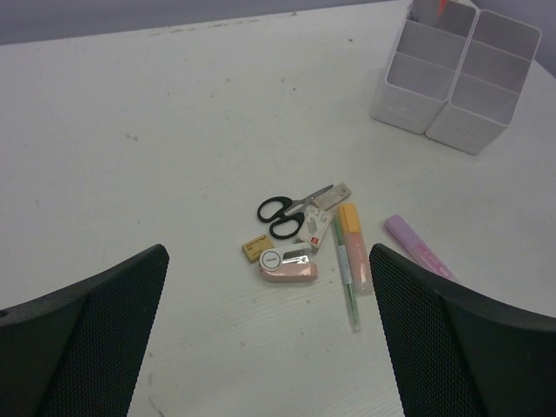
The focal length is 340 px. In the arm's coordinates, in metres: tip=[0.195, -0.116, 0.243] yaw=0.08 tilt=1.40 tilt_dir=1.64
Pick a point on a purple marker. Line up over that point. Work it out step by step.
Purple marker: pixel (396, 225)
Going straight down, the gripper lands at: (249, 355)
Gap right in the picture ≈ 0.179 m
Gap up in the picture ≈ 0.154 m
Picture right, in the arm's axes = (cos(yaw), sin(yaw)) = (cos(0.08), sin(0.08)) = (0.997, 0.080)
Picture up, in the arm's axes = (-sin(yaw), cos(yaw)) = (-0.080, 0.997)
Move = gap right × picture right + gap up × picture up = 0.179 × (0.997, 0.080) + 0.154 × (-0.080, 0.997) = (0.166, 0.168) m
New position = tip + move = (0.195, -0.116) + (0.166, 0.168) = (0.361, 0.052) m
Distance to move = √(0.166² + 0.168²) = 0.236 m
Lined up before the move (within 0.02 m)? 0.236 ≥ 0.02, so no
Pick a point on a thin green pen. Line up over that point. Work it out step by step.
Thin green pen: pixel (342, 254)
Going straight down, the gripper lands at: (249, 355)
Gap right in the picture ≈ 0.108 m
Gap up in the picture ≈ 0.117 m
Picture right, in the arm's axes = (cos(yaw), sin(yaw)) = (cos(0.08), sin(0.08)) = (0.997, 0.080)
Picture up, in the arm's axes = (-sin(yaw), cos(yaw)) = (-0.080, 0.997)
Move = gap right × picture right + gap up × picture up = 0.108 × (0.997, 0.080) + 0.117 × (-0.080, 0.997) = (0.098, 0.125) m
New position = tip + move = (0.195, -0.116) + (0.098, 0.125) = (0.293, 0.009) m
Distance to move = √(0.098² + 0.125²) = 0.159 m
Lined up before the move (within 0.02 m)? 0.159 ≥ 0.02, so no
